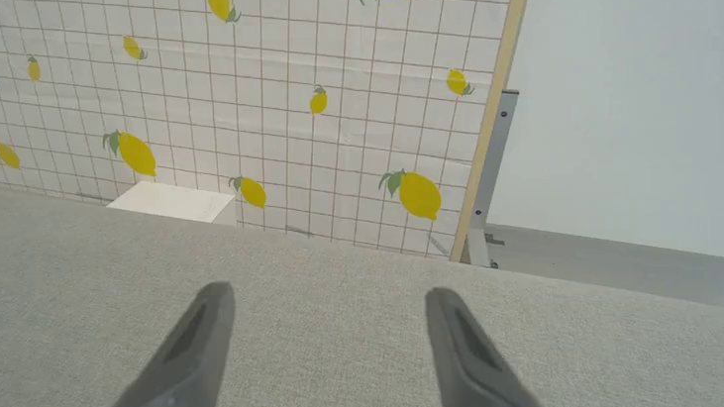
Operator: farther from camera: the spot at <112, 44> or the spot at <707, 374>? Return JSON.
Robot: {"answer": "spot at <112, 44>"}
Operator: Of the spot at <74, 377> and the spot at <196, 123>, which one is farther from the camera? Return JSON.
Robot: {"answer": "spot at <196, 123>"}
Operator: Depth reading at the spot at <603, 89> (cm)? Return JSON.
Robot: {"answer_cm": 94.9}
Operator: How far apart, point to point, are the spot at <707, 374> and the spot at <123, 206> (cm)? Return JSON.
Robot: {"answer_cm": 86.8}
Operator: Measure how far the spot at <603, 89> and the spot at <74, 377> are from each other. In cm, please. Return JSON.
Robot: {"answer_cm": 96.4}
